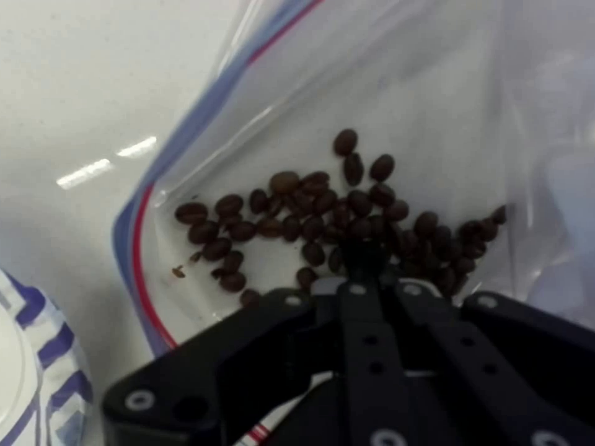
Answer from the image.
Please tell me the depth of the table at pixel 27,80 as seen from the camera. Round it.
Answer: Maybe 0.13 m.
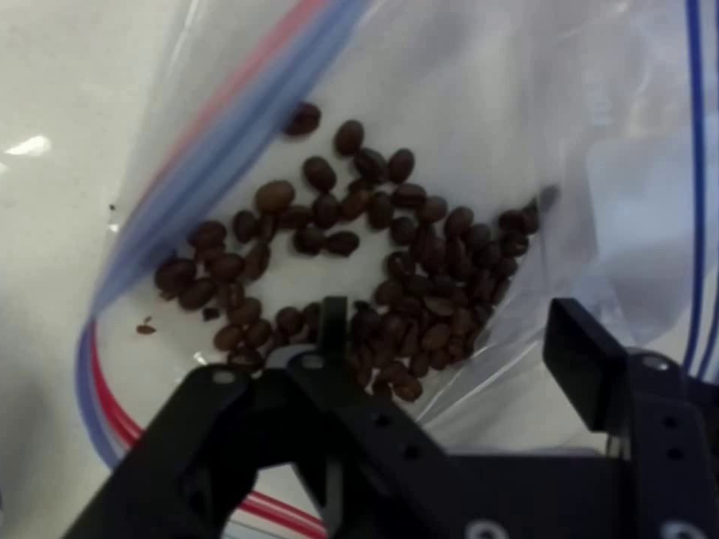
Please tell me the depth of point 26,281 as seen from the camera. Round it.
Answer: Maybe 0.13 m.
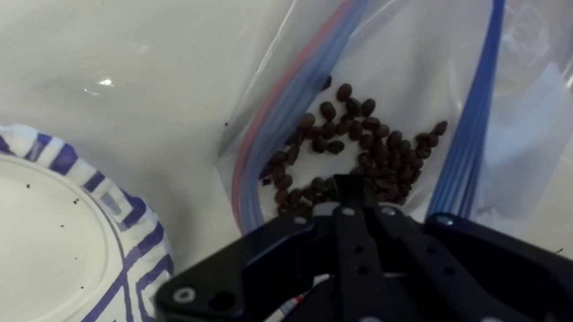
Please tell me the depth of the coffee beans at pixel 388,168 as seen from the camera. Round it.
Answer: Maybe 0.21 m.
